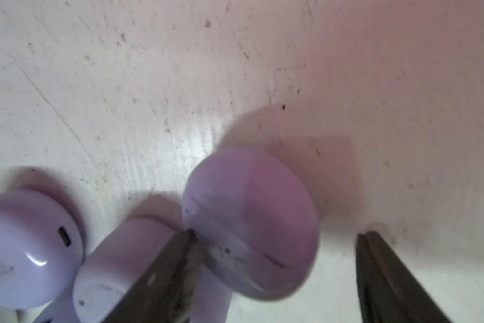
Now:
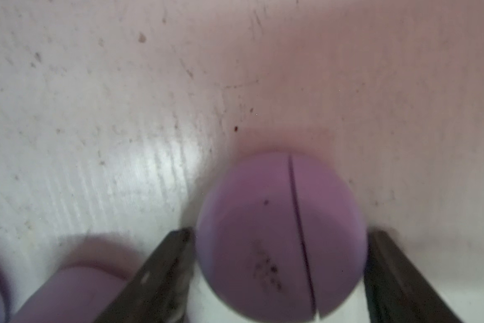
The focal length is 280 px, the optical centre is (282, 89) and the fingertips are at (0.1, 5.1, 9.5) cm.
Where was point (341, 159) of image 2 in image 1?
[379, 141]
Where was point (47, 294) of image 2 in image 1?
[116, 239]
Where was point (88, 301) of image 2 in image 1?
[152, 245]
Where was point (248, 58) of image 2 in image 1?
[298, 44]
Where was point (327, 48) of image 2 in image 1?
[371, 36]
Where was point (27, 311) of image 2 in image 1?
[100, 251]
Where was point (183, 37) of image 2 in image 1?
[243, 23]
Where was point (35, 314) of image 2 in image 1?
[107, 255]
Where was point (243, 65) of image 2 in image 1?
[294, 50]
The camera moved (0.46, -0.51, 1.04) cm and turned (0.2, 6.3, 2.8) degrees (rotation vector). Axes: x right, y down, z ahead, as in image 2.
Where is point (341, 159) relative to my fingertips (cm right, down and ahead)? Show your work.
Same point in image 1: (379, 141)
Lens distortion: small
With the camera's turn undone = (379, 141) rotated by (-0.2, -6.3, -2.8) degrees = (348, 136)
Parallax in y = 136 - 159 = -23 px
Pixels from centre = 136 - 89 = 47 px
Depth = (focal length * move down - pixels from centre * move ahead) / parallax = (280 * (-0.51) - 47 * 1.04) / (-23) = (-142.8 - 48.88) / (-23) = -191.68 / (-23) = 8.3 cm
Right of the camera = (x - centre x) * depth / focal length = (341 - 282) * 8.3 / 280 = 1.7 cm
Down from the camera = (y - centre y) * depth / focal length = (159 - 89) * 8.3 / 280 = 2.1 cm
Offset = (right, down, depth) - fingertips = (1.7, 2.1, 8.3) - (0.1, 5.1, 9.5) = (1.6, -3.0, -1.2) cm
Between the fingers? no
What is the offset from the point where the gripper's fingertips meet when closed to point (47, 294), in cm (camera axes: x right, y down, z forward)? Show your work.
Same point in image 1: (116, 239)
Lens distortion: small
With the camera's turn undone = (116, 239) rotated by (-0.2, -6.3, -2.8) degrees = (79, 261)
Parallax in y = 261 - 294 = -33 px
Pixels from centre = 261 - 89 = 172 px
Depth = (focal length * move down - pixels from centre * move ahead) / parallax = (280 * (-0.51) - 172 * 1.04) / (-33) = (-142.8 - 178.88) / (-33) = -321.68 / (-33) = 9.7 cm
Right of the camera ≈ -8.1 cm
Down from the camera ≈ 6.7 cm
Offset = (right, down, depth) - fingertips = (-8.1, 6.7, 9.7) - (0.1, 5.1, 9.5) = (-8.2, 1.6, 0.2) cm
Between the fingers? no
